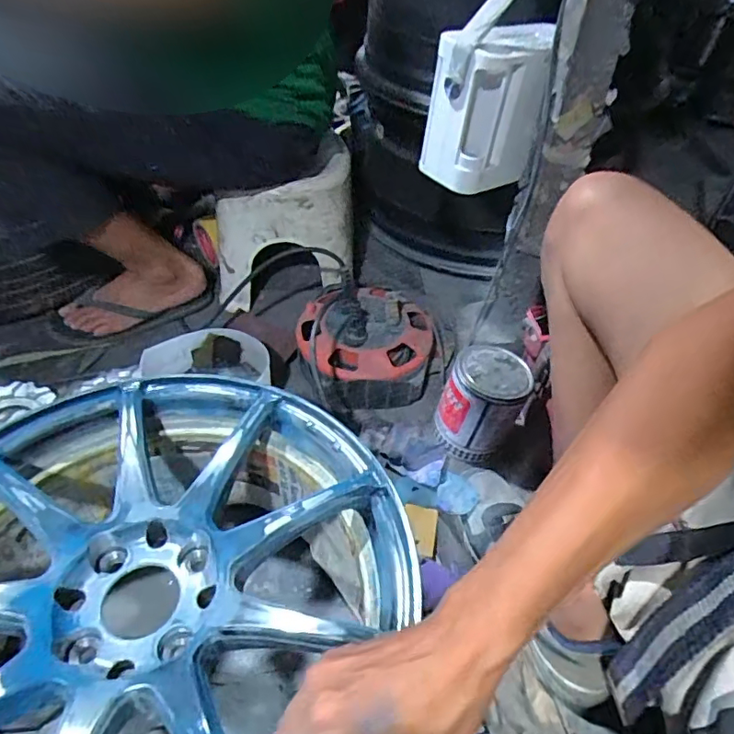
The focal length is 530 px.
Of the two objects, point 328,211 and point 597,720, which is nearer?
point 597,720

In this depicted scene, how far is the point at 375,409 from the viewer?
0.795 metres

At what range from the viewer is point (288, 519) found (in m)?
0.442

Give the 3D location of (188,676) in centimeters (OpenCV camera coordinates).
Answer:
(-12.3, 21.3, 36.7)

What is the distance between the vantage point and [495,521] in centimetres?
63.0

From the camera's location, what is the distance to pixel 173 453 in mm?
578

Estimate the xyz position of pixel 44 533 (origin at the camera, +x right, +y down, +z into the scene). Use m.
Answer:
(-0.263, 0.136, 0.437)

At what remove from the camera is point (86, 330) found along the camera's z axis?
829mm

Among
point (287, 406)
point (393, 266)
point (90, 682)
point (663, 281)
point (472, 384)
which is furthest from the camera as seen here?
point (393, 266)

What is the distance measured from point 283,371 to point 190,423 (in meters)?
0.252

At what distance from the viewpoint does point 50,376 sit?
0.778 m

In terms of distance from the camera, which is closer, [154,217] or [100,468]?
[100,468]

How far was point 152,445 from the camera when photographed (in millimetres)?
571

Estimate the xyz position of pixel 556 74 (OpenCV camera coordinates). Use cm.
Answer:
(21.0, -32.4, 59.3)

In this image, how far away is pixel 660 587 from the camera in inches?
16.00

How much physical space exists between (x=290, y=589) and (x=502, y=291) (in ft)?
1.624

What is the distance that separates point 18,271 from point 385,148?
613mm

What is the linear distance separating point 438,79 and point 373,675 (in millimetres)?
615

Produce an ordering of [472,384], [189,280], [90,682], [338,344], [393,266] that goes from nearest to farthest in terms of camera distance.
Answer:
1. [90,682]
2. [472,384]
3. [338,344]
4. [189,280]
5. [393,266]

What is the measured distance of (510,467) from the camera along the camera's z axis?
0.765m

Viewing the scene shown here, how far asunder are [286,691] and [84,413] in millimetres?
339

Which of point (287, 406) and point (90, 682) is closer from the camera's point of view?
point (90, 682)

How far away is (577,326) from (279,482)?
34.8cm
